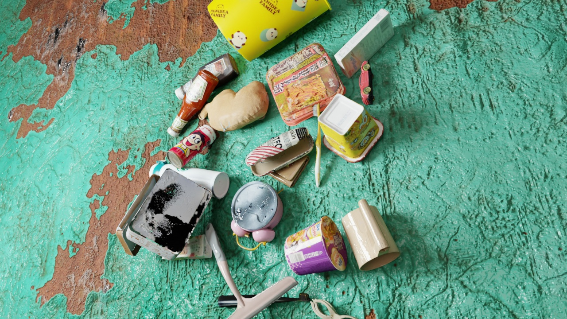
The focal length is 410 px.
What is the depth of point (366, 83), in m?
0.935
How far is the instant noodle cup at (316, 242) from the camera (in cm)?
83.3
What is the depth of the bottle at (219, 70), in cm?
116.9
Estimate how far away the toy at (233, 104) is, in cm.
107.5
